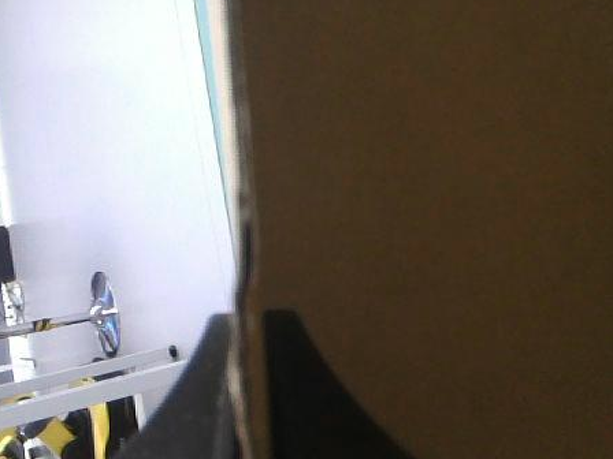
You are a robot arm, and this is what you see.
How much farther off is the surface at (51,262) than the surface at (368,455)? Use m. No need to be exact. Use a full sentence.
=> Relative to the surface at (368,455), the surface at (51,262) is further back by 3.1 m.
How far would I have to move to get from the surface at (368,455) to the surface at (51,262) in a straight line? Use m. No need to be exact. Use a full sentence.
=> Measured point to point, the surface at (368,455) and the surface at (51,262) are 3.3 m apart.
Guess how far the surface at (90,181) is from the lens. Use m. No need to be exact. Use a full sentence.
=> The depth of the surface at (90,181) is 2.7 m.
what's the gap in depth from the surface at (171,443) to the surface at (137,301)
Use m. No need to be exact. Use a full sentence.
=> Subtracting the depth of the surface at (171,443) from that of the surface at (137,301) gives 2.4 m.
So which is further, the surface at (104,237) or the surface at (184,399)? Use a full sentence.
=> Of the surface at (104,237) and the surface at (184,399), the one sitting further away is the surface at (104,237).
